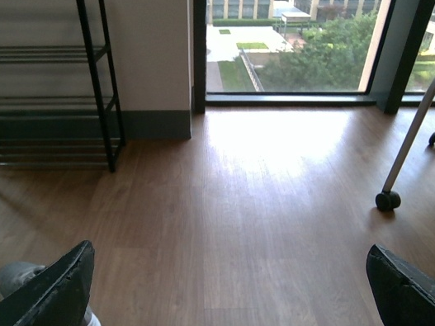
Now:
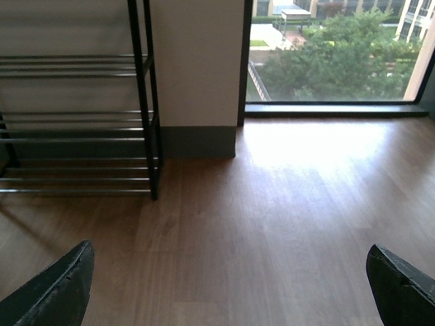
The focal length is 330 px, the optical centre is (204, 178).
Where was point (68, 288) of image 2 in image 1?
on the gripper
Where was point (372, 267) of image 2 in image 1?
on the gripper
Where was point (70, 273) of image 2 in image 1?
on the gripper
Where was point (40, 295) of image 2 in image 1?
on the gripper
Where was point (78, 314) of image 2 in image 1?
on the gripper
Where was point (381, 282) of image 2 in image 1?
on the gripper
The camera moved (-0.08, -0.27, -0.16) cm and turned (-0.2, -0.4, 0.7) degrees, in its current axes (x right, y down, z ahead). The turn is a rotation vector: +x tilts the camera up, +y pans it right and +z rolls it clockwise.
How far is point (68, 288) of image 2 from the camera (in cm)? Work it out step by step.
Same point in image 1: it moves with the camera, so can't triangulate
Estimated depth ~ 8.1 cm
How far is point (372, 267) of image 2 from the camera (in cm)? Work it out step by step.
Same point in image 1: it moves with the camera, so can't triangulate
Estimated depth ~ 9.7 cm
